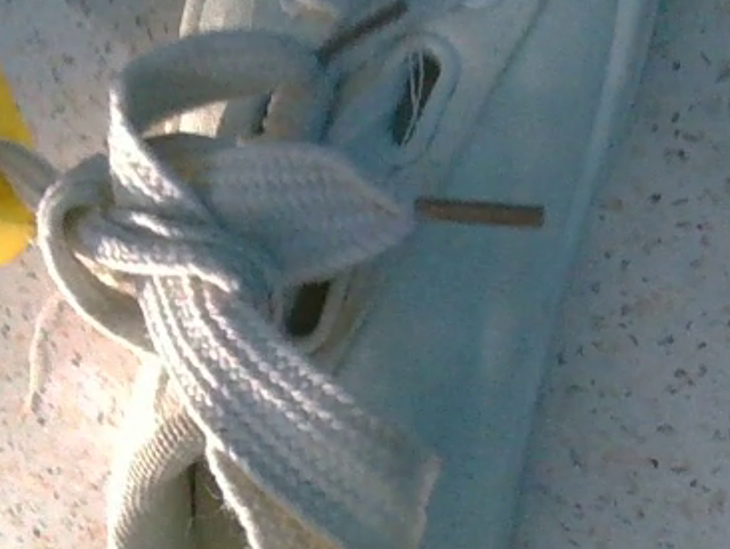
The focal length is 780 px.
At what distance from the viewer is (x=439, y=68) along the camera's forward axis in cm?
13.3

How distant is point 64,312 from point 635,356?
150mm

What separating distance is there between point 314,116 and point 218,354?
4.5 cm

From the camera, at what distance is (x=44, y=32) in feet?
0.710

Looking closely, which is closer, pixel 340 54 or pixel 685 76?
pixel 340 54

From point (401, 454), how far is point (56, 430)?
0.156 m

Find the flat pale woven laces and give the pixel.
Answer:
(232, 266)

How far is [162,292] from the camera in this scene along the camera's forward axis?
0.105 meters

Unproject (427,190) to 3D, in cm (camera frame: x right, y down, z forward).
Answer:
(1.0, -1.4, 13.1)

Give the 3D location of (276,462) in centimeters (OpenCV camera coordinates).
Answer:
(-1.1, 2.3, 9.3)

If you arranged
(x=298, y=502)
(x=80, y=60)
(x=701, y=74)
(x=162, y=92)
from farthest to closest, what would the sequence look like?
1. (x=80, y=60)
2. (x=701, y=74)
3. (x=162, y=92)
4. (x=298, y=502)

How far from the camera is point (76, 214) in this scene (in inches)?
4.52

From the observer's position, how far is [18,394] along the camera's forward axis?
0.220 meters

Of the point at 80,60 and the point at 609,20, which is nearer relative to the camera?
the point at 609,20

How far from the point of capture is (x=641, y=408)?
7.02 inches

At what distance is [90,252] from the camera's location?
0.367 feet

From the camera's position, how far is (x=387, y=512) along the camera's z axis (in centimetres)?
9.1

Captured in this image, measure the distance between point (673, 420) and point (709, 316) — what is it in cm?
2.5
